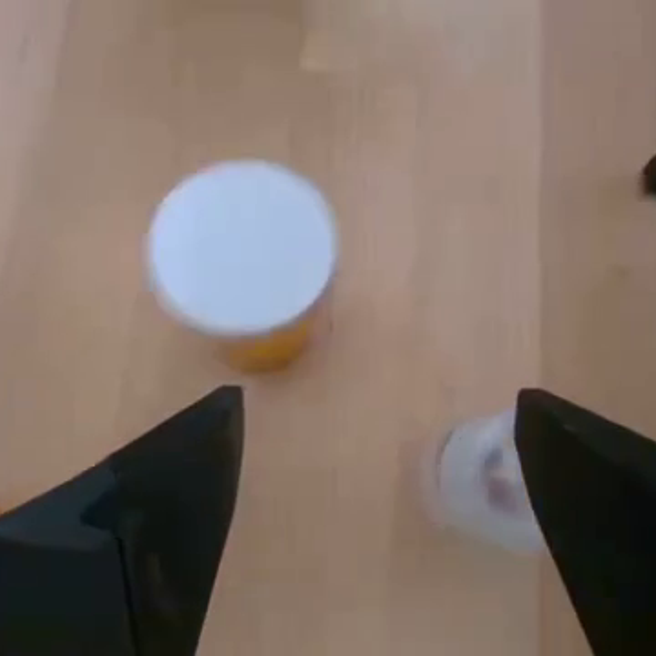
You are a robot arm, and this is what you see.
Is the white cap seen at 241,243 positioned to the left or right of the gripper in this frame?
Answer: Left
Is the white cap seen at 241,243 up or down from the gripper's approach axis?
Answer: Up
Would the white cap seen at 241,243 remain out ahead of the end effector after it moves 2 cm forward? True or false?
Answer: True
